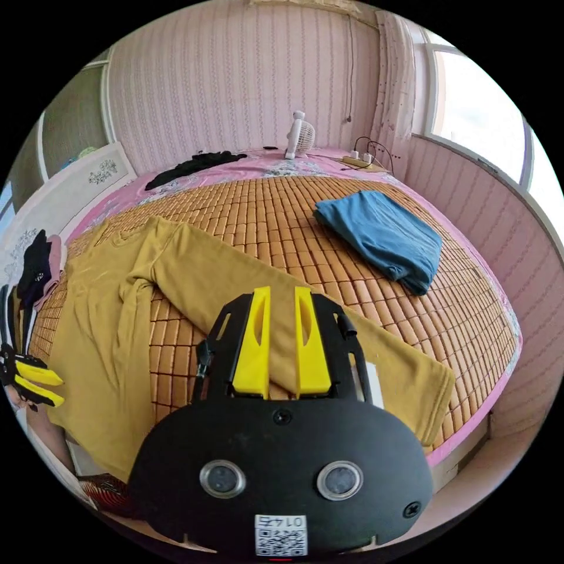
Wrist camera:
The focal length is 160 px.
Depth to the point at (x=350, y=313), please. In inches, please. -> 8.8
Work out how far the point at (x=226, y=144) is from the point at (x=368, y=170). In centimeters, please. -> 136.7
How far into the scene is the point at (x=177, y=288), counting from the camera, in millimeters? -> 249
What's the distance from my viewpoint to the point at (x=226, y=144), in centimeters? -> 121.1
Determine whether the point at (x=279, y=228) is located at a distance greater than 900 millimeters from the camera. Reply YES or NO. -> NO
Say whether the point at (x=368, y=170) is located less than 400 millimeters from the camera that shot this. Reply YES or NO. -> NO
